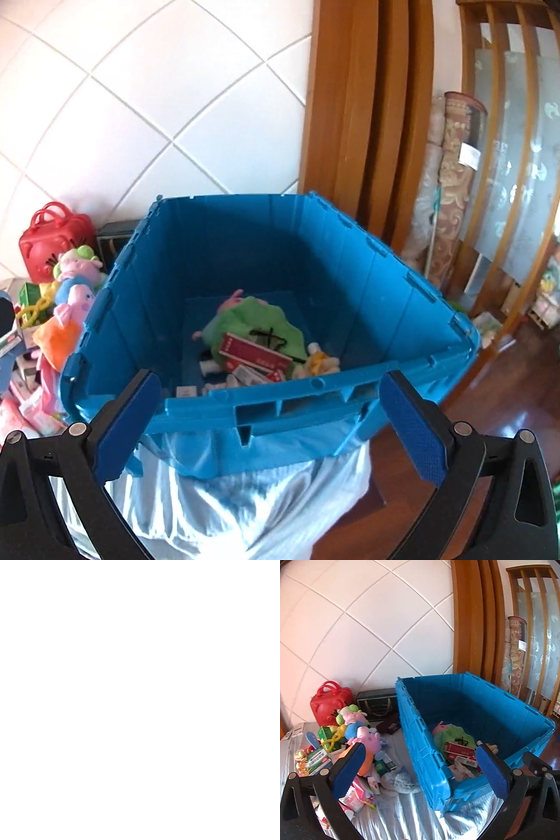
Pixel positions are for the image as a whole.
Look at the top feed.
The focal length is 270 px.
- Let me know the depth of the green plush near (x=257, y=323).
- 56.5cm.
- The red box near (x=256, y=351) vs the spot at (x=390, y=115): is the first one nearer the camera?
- yes
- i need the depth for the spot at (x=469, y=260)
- It's 117.9cm away.
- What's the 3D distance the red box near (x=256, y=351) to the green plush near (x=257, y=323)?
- Somewhere around 7.7cm.
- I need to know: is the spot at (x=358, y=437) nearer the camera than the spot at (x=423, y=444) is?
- no
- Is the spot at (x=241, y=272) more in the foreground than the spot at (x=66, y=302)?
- no
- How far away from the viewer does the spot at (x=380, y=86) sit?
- Depth: 69.5cm.
